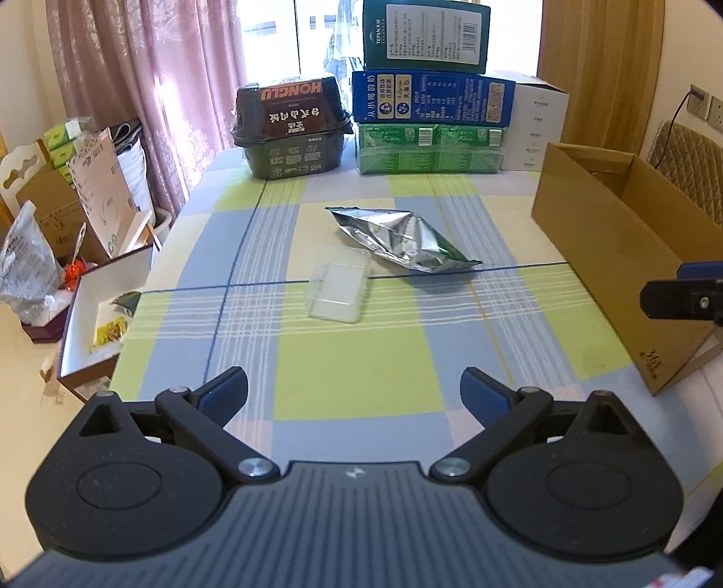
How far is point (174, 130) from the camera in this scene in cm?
129.5

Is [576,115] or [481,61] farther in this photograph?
[576,115]

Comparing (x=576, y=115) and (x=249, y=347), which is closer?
(x=249, y=347)

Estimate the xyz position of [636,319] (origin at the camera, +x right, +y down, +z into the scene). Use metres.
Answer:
(0.307, 0.034, 0.270)

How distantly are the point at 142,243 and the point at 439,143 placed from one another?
1146 millimetres

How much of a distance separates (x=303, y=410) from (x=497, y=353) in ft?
0.628

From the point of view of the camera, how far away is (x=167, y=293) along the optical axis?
1.247ft

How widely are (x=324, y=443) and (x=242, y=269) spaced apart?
0.243m

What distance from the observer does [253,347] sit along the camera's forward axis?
32.4 cm

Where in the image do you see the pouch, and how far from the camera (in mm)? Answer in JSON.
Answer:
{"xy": [401, 241], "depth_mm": 383}

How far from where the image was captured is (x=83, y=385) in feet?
1.615

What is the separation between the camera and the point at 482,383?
11.4 centimetres

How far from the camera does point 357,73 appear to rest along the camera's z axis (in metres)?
0.443

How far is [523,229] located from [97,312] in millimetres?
970

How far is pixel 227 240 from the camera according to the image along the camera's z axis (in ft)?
1.475

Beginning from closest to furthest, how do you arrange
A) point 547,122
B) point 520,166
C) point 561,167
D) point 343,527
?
point 343,527 → point 561,167 → point 547,122 → point 520,166

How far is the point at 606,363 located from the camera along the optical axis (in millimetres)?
282

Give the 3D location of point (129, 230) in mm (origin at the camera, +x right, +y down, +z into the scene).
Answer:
(-885, -227, 1094)
